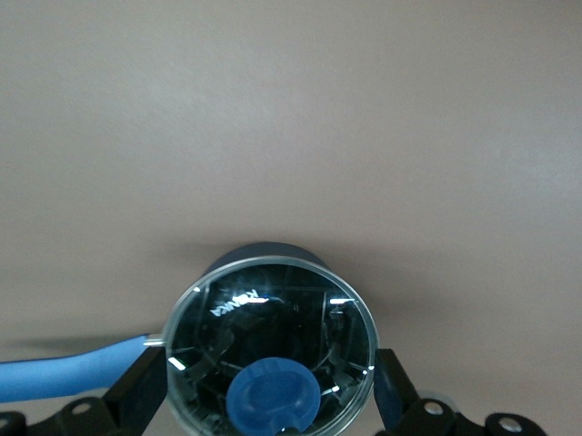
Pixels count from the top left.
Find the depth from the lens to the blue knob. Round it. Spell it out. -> Twenty-four centimetres
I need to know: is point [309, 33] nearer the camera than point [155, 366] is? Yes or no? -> No
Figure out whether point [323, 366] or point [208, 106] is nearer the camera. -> Point [323, 366]
